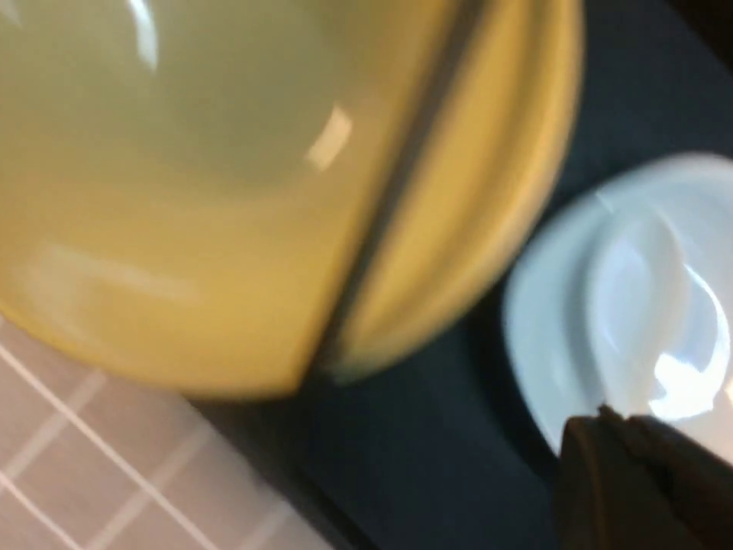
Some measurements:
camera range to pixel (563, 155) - 30.1 cm
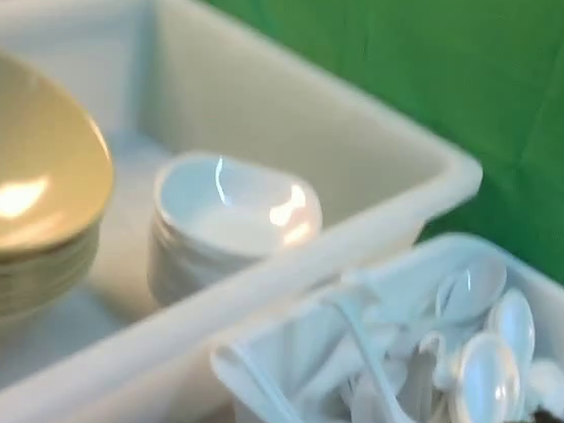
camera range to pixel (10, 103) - 66.3 cm
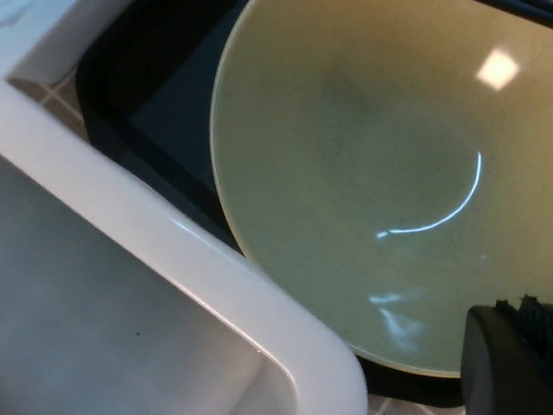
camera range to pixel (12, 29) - 26.3 cm
